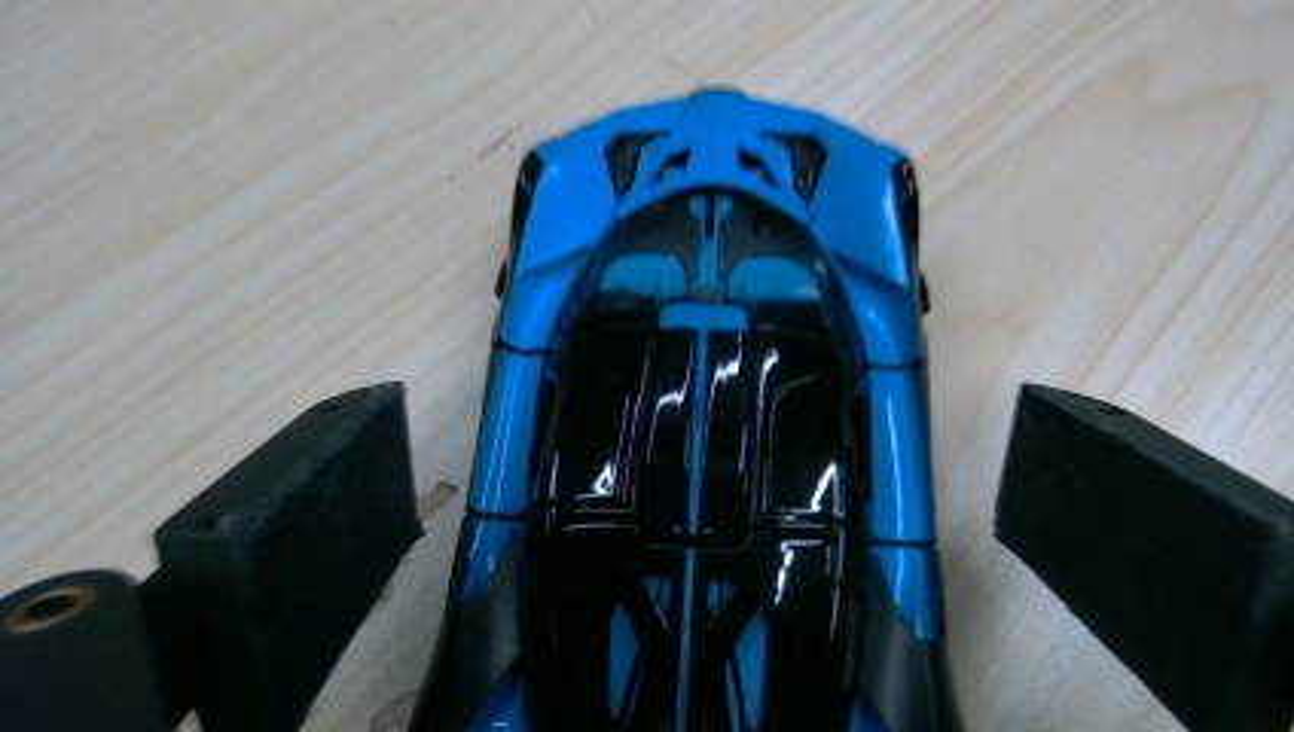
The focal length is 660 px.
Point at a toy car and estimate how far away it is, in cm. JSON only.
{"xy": [694, 587], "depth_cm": 7.2}
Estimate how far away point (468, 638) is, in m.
0.071
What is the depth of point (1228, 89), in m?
0.141
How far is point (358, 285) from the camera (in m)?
0.137
